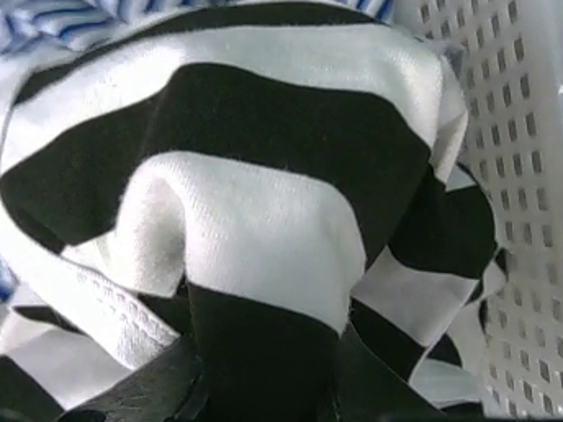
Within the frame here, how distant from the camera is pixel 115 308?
10.7cm

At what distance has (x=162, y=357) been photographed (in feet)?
0.329

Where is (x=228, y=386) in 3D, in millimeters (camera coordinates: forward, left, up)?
(88, 7, -24)

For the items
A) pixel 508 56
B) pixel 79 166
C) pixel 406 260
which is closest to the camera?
pixel 79 166

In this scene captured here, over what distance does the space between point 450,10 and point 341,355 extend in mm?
156

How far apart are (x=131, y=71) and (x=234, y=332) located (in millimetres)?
48

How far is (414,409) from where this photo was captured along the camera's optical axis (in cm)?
7.9

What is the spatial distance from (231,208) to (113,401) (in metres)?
0.029

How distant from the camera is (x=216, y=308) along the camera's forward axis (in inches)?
3.33

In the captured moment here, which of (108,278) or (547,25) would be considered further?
(547,25)

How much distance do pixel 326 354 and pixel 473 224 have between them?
0.064 m

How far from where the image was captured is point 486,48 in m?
0.194

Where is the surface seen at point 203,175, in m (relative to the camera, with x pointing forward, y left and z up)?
(0.087, 0.010, 0.005)

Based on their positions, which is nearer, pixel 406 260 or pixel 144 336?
pixel 144 336

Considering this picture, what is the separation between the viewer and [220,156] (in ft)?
0.289

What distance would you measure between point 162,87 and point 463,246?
0.076 metres

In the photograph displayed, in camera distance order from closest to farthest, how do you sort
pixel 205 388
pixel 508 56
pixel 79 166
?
pixel 205 388
pixel 79 166
pixel 508 56

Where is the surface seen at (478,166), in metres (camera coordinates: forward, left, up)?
(0.216, -0.067, 0.015)

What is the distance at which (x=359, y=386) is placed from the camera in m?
0.087

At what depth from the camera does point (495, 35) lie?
0.188 meters

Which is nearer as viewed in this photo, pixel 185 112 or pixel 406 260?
pixel 185 112

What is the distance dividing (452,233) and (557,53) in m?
0.057

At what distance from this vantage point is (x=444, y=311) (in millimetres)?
137
